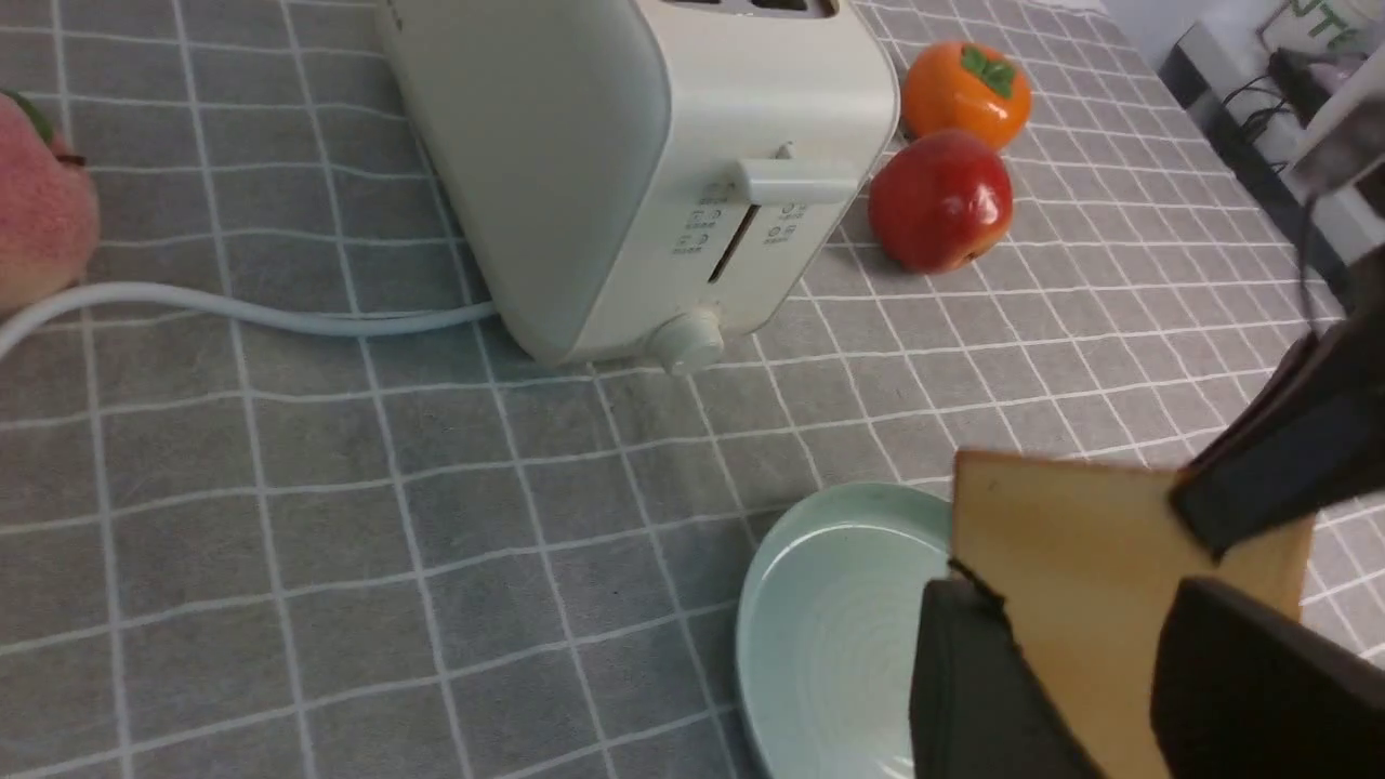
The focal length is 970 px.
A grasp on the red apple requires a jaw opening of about 79mm.
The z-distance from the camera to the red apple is 533mm.
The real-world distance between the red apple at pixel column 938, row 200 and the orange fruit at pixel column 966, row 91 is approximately 125mm.
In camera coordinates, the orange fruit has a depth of 615mm.
